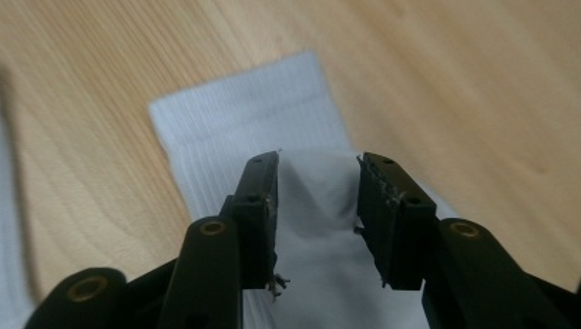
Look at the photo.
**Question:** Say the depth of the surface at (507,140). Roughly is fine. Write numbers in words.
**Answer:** Fourteen centimetres

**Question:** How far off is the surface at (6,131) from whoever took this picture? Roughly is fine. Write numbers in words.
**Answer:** Twelve centimetres

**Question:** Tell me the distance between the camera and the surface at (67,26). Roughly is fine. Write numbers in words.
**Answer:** Thirteen centimetres

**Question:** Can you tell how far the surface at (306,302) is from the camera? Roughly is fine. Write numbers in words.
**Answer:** Ten centimetres

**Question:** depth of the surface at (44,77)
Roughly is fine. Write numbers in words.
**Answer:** Twelve centimetres

